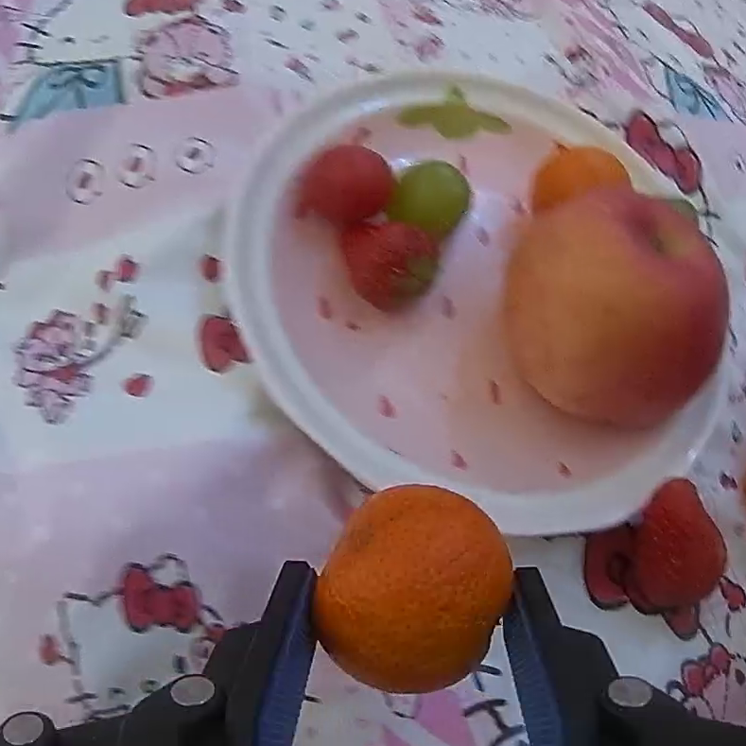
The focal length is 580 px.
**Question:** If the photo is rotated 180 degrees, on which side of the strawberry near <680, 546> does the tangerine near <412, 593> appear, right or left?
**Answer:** Right.

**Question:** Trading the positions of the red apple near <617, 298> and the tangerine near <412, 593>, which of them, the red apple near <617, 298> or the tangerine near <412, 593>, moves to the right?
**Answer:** The tangerine.

